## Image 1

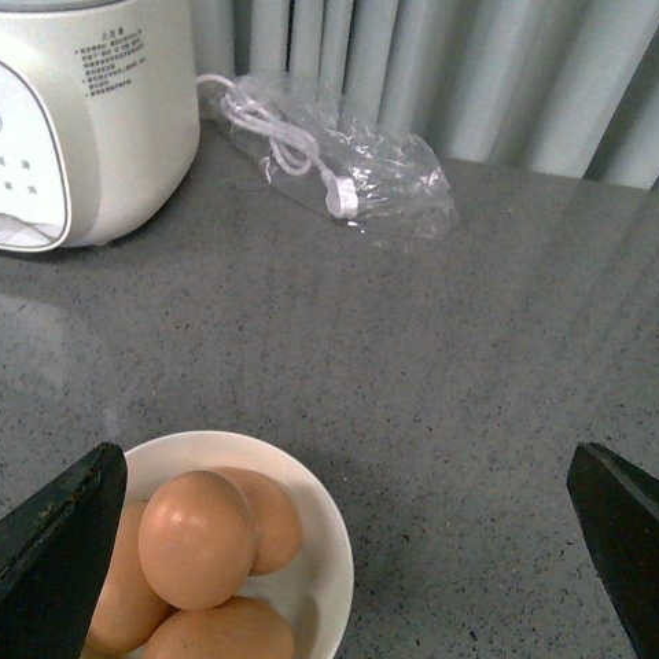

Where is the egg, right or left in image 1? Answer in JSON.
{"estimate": "left"}
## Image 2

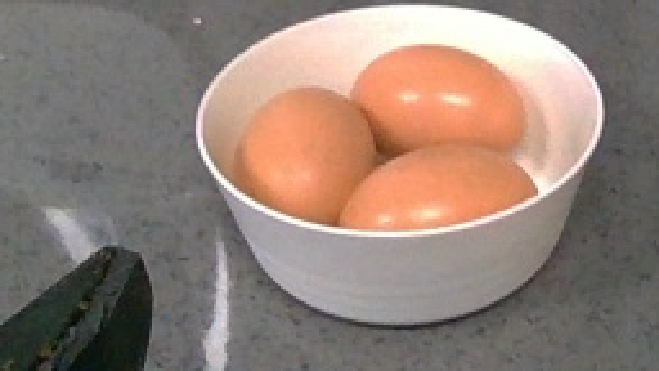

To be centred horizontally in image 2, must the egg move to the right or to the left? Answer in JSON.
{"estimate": "left"}
